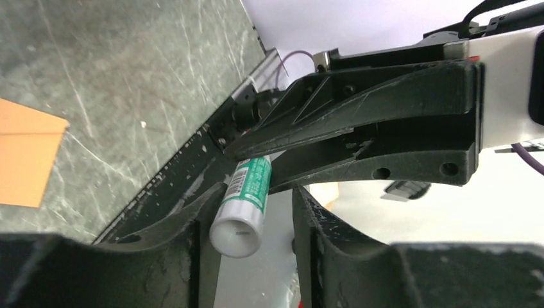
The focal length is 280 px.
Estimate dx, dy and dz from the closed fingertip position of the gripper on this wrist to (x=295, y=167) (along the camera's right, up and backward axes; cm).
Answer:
(2.0, 1.1, -0.9)

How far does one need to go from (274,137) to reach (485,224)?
4.870ft

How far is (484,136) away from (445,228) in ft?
4.811

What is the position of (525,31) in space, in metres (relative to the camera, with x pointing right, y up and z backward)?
(0.110, 0.054, -0.119)

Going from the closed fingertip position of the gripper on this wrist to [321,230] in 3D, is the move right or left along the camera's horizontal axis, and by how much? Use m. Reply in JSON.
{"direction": "right", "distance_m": 0.021}

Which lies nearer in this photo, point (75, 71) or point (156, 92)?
point (75, 71)

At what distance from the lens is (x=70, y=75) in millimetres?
361

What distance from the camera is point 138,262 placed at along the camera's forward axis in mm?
48

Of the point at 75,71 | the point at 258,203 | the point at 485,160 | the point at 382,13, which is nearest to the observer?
the point at 258,203

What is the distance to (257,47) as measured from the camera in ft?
2.410

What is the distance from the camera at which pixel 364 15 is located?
65.4cm

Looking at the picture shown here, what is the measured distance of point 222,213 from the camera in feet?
0.343

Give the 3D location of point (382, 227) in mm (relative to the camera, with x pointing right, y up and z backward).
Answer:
(614, -395, -1521)

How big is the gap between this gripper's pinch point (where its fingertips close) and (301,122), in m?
0.042

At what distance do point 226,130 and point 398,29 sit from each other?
466 mm

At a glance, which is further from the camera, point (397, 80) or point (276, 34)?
point (276, 34)

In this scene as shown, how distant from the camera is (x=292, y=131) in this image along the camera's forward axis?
0.476 ft

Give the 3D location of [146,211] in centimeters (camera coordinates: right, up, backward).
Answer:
(-19.5, -8.7, -43.2)

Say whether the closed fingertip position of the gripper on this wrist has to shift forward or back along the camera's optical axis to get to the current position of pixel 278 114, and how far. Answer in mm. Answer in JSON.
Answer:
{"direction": "forward", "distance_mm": 22}

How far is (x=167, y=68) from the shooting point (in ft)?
1.606

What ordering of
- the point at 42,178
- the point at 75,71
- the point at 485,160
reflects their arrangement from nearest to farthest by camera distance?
1. the point at 42,178
2. the point at 75,71
3. the point at 485,160

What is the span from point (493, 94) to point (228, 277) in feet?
1.839

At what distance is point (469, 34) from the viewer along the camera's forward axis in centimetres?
21.3

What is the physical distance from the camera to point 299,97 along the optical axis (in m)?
0.180

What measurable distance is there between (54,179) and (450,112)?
0.410m

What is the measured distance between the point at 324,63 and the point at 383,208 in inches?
53.51

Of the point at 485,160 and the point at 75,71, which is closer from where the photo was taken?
the point at 75,71
